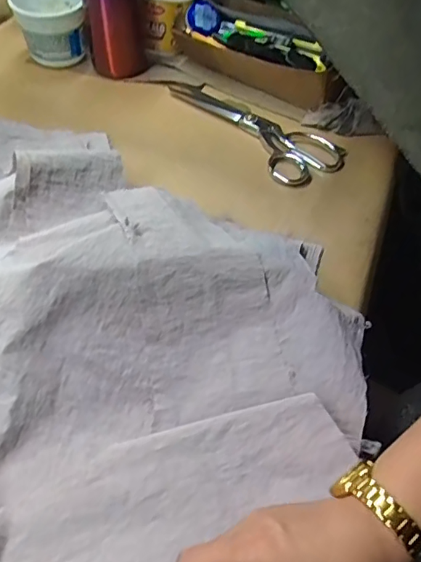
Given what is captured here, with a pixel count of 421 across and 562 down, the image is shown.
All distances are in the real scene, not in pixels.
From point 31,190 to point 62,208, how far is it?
0.099 ft

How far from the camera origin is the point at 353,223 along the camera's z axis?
0.49 metres

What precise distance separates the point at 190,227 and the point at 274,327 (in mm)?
104

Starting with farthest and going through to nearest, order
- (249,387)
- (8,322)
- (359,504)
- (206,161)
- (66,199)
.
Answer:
(206,161)
(66,199)
(249,387)
(8,322)
(359,504)

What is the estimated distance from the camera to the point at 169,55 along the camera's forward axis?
2.158 ft

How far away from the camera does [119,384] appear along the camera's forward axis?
1.132ft

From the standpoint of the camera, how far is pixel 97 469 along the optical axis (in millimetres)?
317

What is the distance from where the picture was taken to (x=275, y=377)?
35.9 centimetres

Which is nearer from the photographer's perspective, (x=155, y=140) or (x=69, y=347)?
(x=69, y=347)

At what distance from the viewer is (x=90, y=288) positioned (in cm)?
33.3

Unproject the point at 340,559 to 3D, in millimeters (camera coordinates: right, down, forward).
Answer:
(64, 137, 243)

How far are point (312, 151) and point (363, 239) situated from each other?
139mm

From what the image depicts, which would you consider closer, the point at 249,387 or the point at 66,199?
the point at 249,387

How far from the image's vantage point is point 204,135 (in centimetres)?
59.0

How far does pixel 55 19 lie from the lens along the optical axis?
606mm

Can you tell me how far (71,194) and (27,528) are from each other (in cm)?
25.9

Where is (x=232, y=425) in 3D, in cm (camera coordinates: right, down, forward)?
(1.5, 9.8, 33.4)

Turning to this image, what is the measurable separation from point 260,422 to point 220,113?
1.322 feet

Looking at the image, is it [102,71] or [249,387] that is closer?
[249,387]

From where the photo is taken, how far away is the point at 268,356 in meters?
0.37

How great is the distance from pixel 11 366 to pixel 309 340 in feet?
0.69

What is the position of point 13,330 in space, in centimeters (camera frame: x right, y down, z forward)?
(-12.7, 3.2, 32.1)

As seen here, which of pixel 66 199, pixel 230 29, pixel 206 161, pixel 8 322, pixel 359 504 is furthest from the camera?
pixel 230 29
